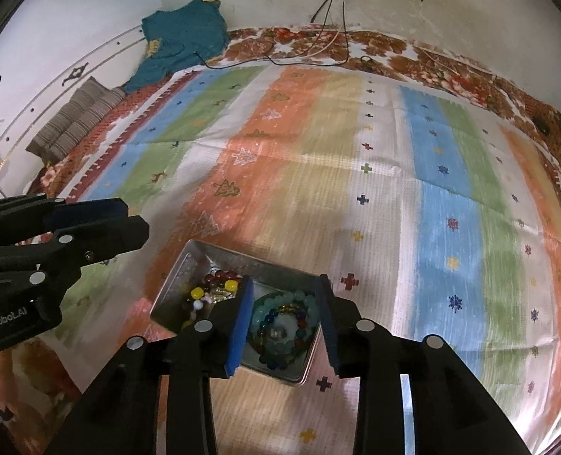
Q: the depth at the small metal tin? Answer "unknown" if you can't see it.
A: 8.3 in
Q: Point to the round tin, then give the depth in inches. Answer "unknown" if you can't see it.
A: unknown
